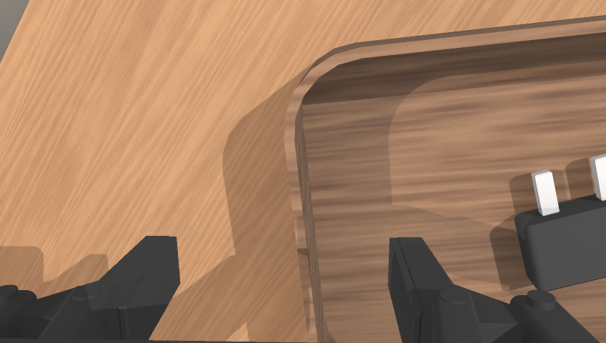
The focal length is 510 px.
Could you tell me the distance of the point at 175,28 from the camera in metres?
0.199

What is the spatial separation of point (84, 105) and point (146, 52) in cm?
3.5

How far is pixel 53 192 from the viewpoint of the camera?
0.221 metres

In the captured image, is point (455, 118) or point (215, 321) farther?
point (215, 321)

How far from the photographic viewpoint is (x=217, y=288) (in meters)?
0.229

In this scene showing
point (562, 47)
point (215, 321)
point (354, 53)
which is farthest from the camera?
point (215, 321)

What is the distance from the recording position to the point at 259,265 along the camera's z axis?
0.225 m

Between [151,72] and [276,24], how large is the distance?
0.176 ft

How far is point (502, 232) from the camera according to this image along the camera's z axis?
0.211m

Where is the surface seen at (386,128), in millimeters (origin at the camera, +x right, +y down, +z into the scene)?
(33, -17, 202)

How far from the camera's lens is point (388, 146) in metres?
0.204

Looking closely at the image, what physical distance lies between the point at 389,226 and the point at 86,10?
0.485 feet

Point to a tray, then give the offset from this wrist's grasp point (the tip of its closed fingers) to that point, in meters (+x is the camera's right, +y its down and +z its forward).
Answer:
(439, 163), offset (0.059, -0.025, 0.079)

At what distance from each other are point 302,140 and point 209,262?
0.240ft

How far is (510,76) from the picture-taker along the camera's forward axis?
0.637 ft

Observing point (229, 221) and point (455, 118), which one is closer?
point (455, 118)

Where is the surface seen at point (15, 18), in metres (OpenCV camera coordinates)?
(-0.115, -0.061, 0.205)

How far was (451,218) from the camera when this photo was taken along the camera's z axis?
211 mm

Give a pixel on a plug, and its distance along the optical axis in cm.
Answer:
(564, 234), 19.2 cm
